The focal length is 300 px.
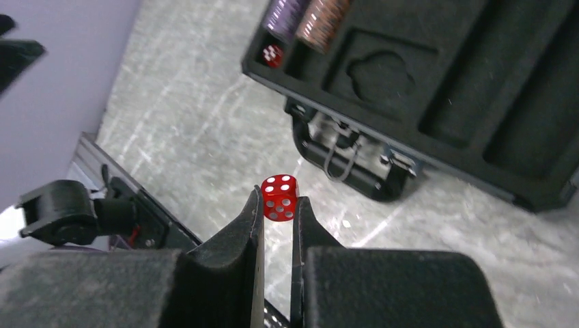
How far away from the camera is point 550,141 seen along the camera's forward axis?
0.692ft

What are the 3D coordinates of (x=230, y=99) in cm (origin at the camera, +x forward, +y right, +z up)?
(43.7, -9.5, 9.3)

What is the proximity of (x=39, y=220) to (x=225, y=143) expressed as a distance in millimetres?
264

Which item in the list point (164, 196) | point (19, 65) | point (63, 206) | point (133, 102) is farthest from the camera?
point (133, 102)

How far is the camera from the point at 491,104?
21.5 cm

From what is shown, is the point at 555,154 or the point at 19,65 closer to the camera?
the point at 555,154

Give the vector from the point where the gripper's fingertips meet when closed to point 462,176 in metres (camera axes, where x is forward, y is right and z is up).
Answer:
(0.075, 0.133, 0.008)

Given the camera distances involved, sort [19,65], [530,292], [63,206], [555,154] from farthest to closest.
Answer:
[63,206] > [19,65] > [530,292] > [555,154]

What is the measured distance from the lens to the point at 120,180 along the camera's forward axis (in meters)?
0.560

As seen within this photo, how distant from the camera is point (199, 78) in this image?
48.2 cm

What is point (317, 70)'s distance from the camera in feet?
0.982

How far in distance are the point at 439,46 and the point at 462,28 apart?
20 mm

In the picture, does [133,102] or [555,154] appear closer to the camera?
[555,154]

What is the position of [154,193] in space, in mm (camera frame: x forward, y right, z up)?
(509, -242, -52)

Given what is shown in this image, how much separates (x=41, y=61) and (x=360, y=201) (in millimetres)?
665

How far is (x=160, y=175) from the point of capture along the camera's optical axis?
1.662ft

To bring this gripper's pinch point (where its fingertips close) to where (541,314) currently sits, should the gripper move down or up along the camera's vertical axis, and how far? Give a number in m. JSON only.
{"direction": "down", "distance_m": 0.099}

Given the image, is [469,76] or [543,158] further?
[469,76]

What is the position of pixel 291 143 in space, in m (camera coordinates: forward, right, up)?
(0.370, -0.005, 0.023)

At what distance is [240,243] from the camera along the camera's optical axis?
0.082 metres

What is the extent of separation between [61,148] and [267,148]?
0.557 m

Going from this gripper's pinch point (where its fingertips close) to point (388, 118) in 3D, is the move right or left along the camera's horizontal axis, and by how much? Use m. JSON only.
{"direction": "right", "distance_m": 0.089}

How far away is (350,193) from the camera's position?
321 mm

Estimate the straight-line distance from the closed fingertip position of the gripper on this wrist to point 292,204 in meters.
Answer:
0.018

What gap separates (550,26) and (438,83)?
76 mm

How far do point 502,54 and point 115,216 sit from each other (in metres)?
0.544

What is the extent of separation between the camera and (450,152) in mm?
226
